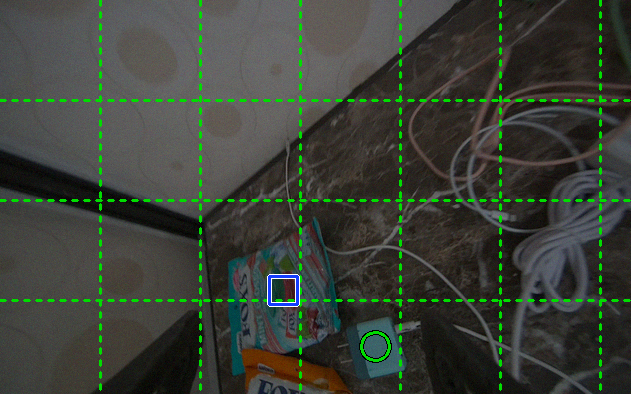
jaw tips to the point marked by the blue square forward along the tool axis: 0.128 m
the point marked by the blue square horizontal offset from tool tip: 0.032 m to the left
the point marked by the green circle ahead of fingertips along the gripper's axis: 0.061 m
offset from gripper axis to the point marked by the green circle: 0.059 m to the right / 0.118 m down
